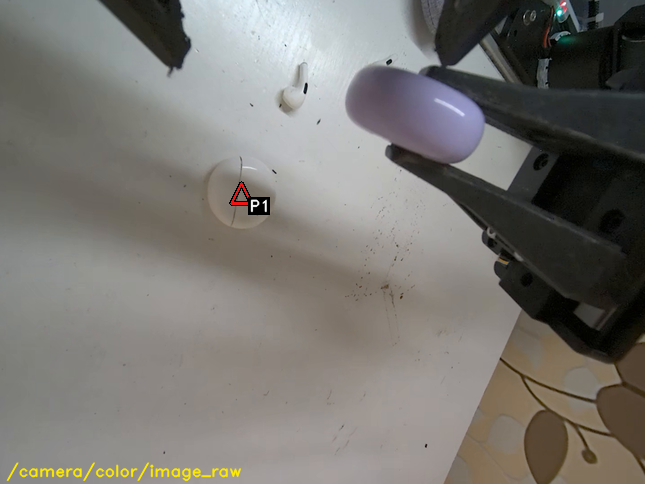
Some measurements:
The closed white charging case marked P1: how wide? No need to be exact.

The closed white charging case marked P1: about 48 mm.

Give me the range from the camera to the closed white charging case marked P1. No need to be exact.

Depth: 212 mm.

